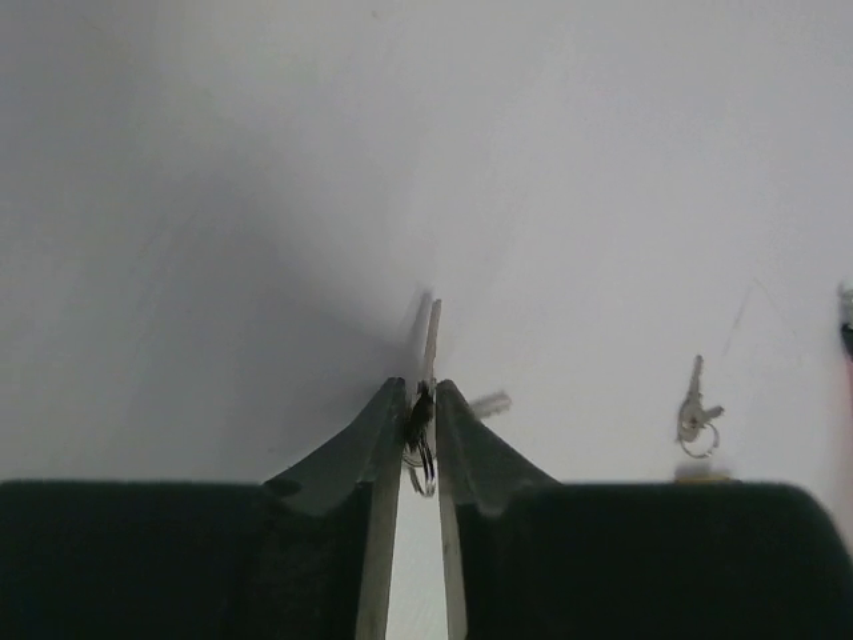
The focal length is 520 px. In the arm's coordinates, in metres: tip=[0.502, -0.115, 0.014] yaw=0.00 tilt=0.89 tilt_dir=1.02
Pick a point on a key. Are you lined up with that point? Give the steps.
Key: at (429, 342)
Spot straight below the gripper: (416, 392)
Offset right in the image ≈ 0.007 m
Offset up in the image ≈ 0.014 m
Image right, in the arm's axes = (cos(yaw), sin(yaw)) = (cos(0.00), sin(0.00)) = (1.000, 0.000)
Image up, in the arm's axes = (-sin(yaw), cos(yaw)) = (0.000, 1.000)
Move = offset right * image right + offset up * image up = 0.007 * (1.000, 0.000) + 0.014 * (0.000, 1.000) = (0.007, 0.014) m
New position = tip + move = (0.502, -0.115) + (0.007, 0.014) = (0.509, -0.101) m
Distance to move = sqrt(0.007^2 + 0.014^2) = 0.016 m
Lined up (within 0.02 m)? 0.016 < 0.02, so yes
